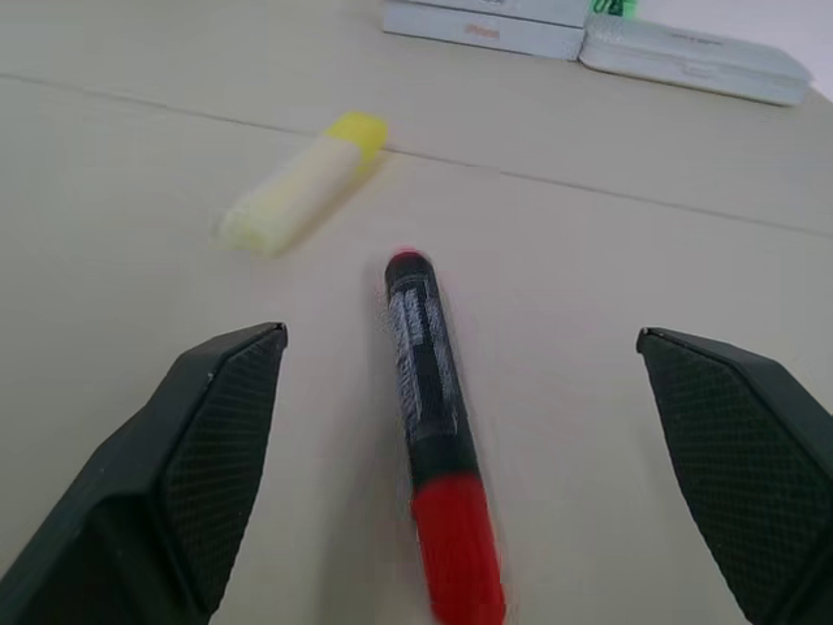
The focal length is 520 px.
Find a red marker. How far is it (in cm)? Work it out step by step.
Position in the image: (434, 418)
Edge pixels: (406, 447), (471, 434)
Apparent size = sqrt((471 - 406)^2 + (447 - 434)^2) = 66 px
True size: about 1.8 cm
Distance = focal length * true size / apparent size = 520 * 1.8 / 66 = 14.2 cm
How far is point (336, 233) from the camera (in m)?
0.210
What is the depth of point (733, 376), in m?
0.073
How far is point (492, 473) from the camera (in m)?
0.140
